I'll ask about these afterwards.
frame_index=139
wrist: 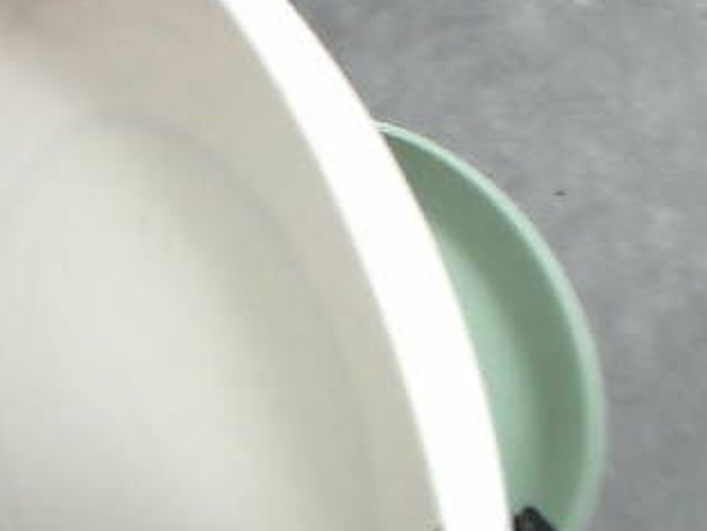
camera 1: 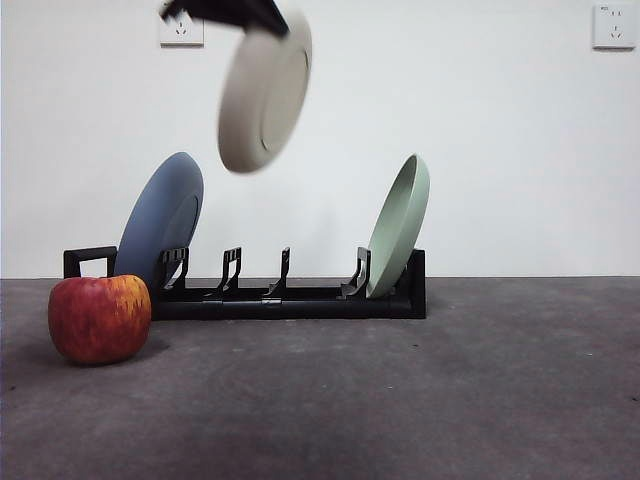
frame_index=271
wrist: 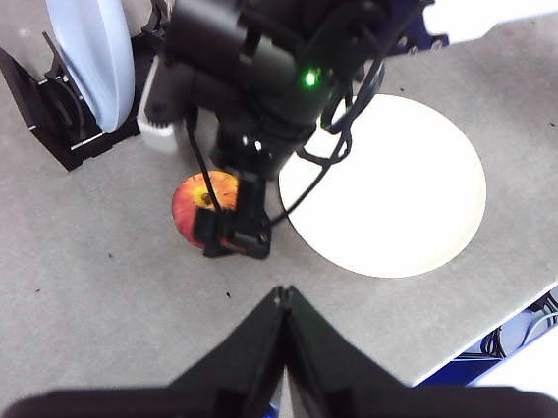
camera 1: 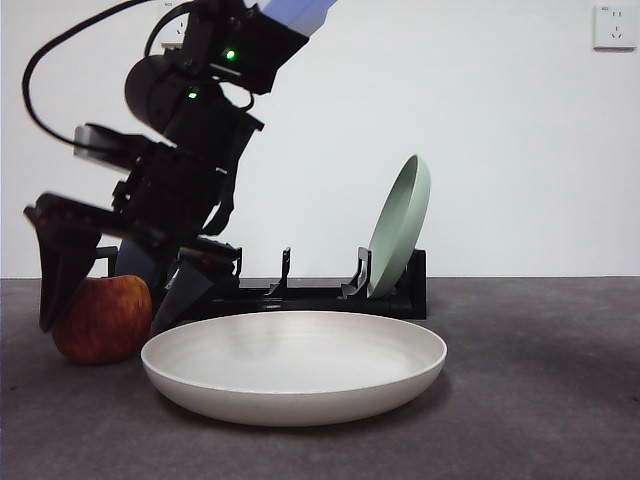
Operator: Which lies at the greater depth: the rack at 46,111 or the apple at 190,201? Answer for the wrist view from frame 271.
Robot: The rack.
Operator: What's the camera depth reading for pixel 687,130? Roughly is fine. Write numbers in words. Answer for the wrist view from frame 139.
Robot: Twenty-six inches.
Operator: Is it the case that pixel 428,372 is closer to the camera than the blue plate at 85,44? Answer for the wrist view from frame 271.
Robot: Yes.
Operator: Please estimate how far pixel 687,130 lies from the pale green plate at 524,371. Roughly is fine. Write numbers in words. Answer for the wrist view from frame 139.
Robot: Fifteen inches.
